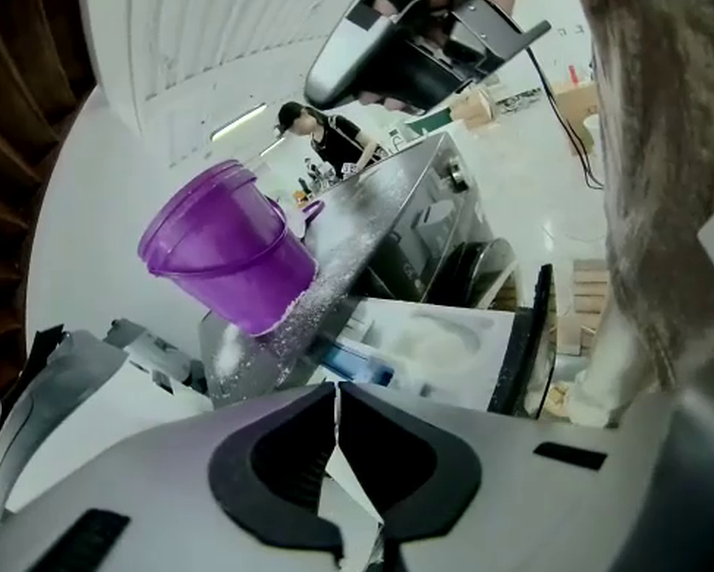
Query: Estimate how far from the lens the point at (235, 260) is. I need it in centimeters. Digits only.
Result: 19.5
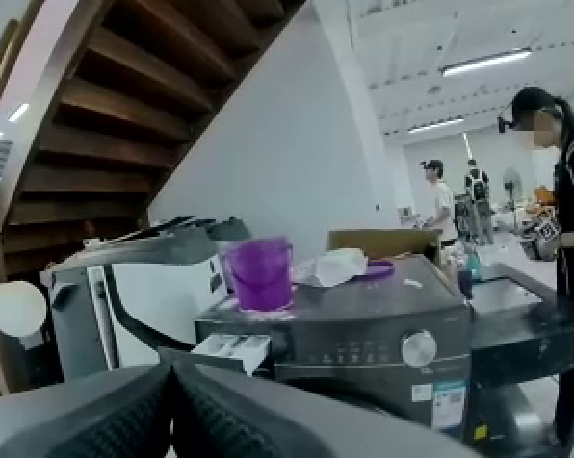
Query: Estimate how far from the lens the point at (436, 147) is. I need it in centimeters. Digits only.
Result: 557.5
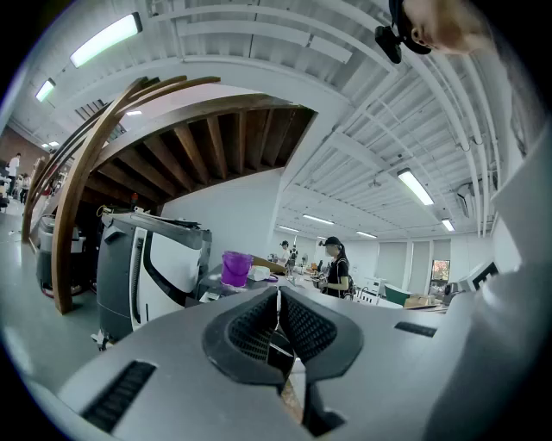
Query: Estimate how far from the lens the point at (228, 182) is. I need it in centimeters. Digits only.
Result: 199.7
